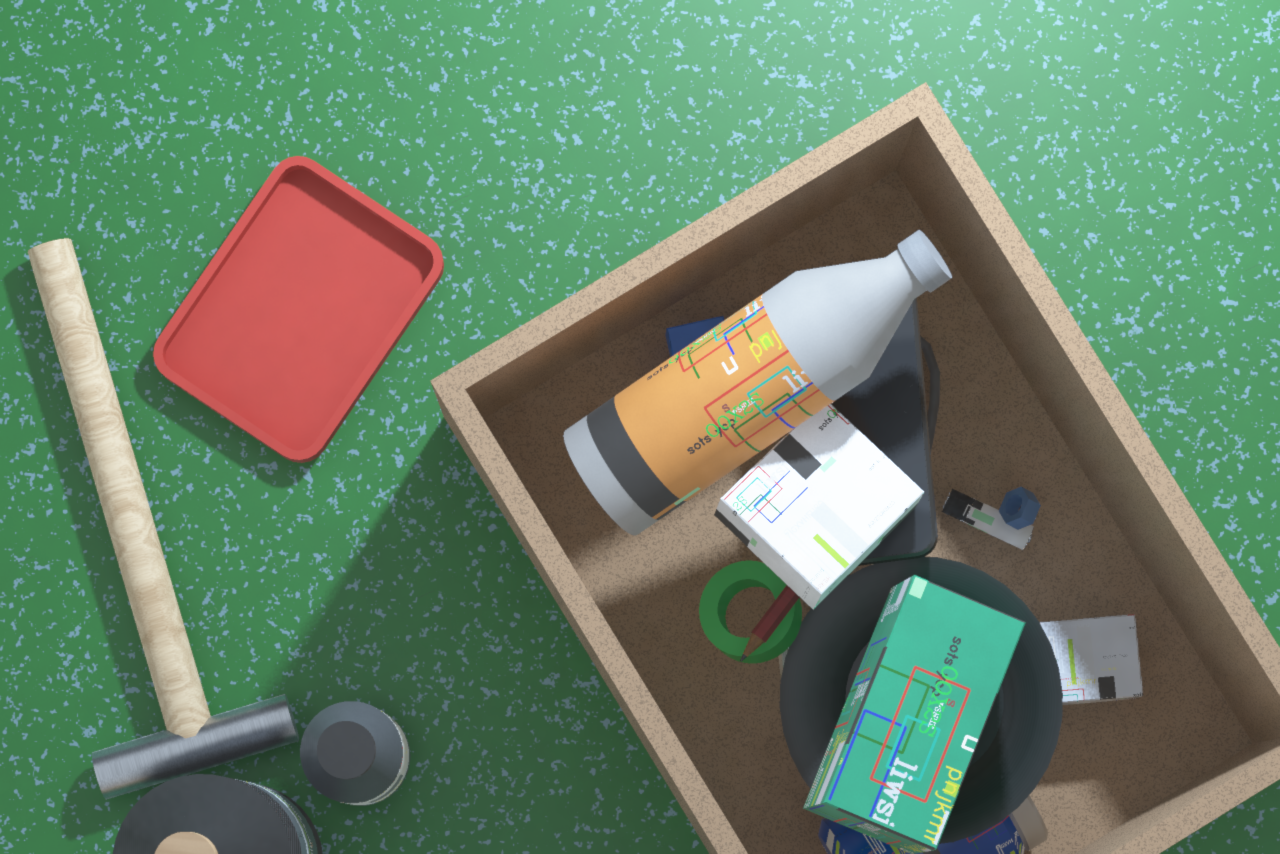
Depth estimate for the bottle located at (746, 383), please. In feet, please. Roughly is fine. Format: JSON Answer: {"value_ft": 7}
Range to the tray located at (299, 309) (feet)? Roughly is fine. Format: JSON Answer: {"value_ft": 7}
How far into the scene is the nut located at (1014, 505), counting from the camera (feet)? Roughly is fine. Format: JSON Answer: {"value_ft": 7}
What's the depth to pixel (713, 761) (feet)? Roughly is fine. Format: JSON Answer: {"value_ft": 7}
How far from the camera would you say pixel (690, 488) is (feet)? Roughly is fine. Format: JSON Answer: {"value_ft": 7}
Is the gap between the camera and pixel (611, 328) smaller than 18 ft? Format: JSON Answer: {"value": true}
